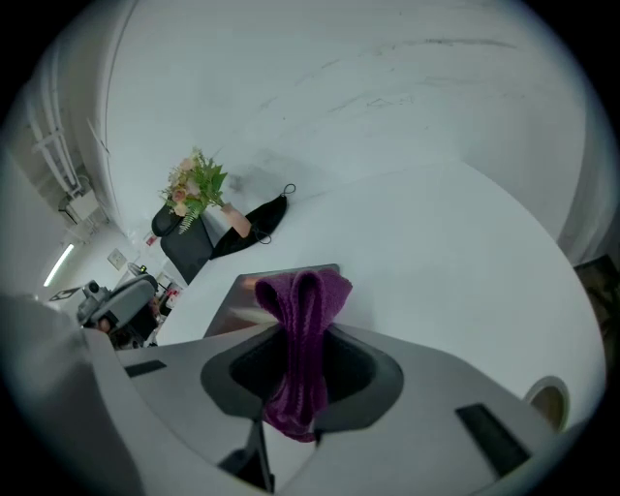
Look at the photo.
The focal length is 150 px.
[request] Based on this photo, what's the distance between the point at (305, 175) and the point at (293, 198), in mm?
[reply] Approx. 96 mm.
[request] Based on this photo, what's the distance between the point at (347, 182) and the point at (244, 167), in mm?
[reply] Approx. 354 mm.
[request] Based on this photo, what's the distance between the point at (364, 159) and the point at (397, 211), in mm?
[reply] Approx. 205 mm.
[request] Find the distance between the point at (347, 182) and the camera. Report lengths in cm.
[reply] Approx. 40 cm.
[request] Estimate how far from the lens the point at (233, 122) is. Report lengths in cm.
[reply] Approx. 34 cm.
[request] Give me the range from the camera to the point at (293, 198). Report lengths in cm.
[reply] Approx. 50 cm.
